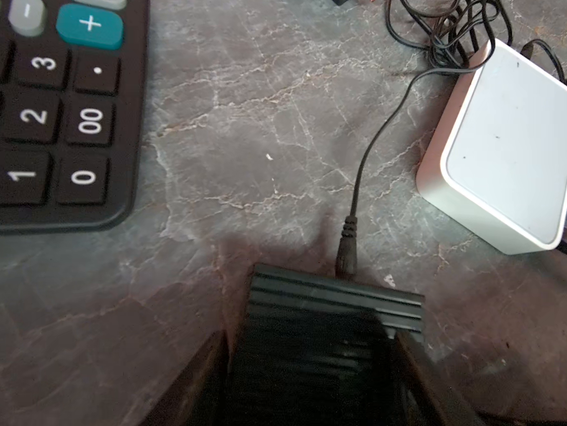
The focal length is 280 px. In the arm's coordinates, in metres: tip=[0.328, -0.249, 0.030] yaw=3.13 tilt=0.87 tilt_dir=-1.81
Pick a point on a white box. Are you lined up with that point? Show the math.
White box: at (498, 162)
Where the gripper would land if lowered vertically: (307, 350)
Offset right in the image: about 0.100 m
Offset up in the image: about 0.075 m
Image right, in the arm's axes = (cos(yaw), sin(yaw)) = (cos(3.13), sin(3.13)) = (-1.000, 0.012)
Image up, in the arm's axes = (-sin(yaw), cos(yaw)) = (-0.012, -1.000)
Move = offset right * image right + offset up * image up = 0.100 * (-1.000, 0.012) + 0.075 * (-0.012, -1.000) = (-0.101, -0.074) m
Goal = tip + move = (0.328, -0.249) + (-0.101, -0.074) = (0.227, -0.323) m
Distance to move = sqrt((-0.101)^2 + (-0.074)^2) = 0.125 m
Lined up (within 0.02 m)? 0.125 >= 0.02, so no
